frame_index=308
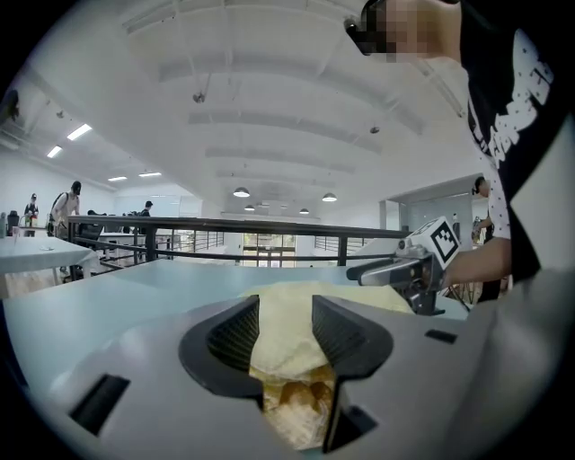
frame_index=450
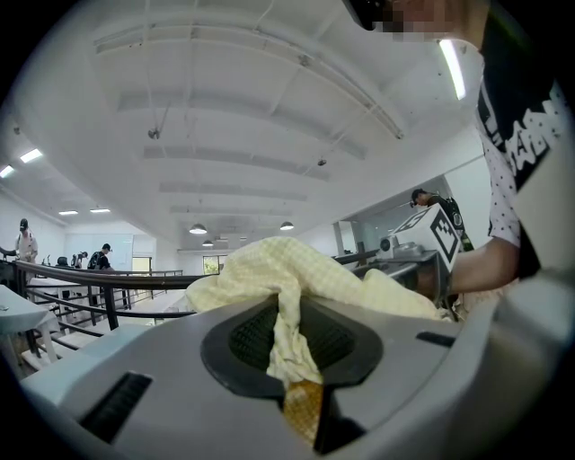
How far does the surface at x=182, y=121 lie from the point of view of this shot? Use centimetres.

Its depth is about 185 cm.

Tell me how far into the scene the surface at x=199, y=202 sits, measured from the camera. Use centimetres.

About 454 cm.

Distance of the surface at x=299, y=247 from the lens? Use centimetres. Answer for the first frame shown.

I'd estimate 739 cm.

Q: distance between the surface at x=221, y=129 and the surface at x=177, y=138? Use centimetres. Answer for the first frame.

120 cm

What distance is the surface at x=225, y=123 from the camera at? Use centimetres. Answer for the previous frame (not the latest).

Roughly 282 cm from the viewpoint.

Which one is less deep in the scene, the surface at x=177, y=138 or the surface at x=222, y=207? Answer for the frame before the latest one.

The surface at x=177, y=138 sits closer.

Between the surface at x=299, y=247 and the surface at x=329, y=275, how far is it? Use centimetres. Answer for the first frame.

I'd say 672 cm.

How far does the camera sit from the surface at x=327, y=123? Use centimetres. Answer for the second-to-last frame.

I'd estimate 289 cm.

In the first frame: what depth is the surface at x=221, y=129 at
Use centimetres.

It's about 305 cm away.

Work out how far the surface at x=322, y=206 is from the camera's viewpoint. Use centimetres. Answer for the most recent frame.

Approximately 522 cm.

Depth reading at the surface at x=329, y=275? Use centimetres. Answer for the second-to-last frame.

It's about 72 cm away.

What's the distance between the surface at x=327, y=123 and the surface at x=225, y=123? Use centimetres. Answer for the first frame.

I get 264 cm.

